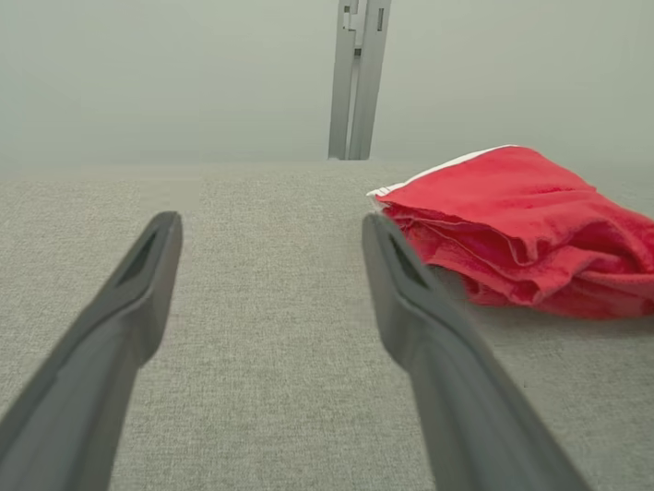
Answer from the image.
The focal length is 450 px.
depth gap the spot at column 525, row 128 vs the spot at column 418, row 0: 161 mm
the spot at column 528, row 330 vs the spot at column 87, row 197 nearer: the spot at column 528, row 330
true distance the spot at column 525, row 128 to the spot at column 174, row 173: 680 mm
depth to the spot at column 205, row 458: 217 mm
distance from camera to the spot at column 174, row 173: 444 mm
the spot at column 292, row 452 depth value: 225 mm
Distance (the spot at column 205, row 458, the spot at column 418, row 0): 719 mm
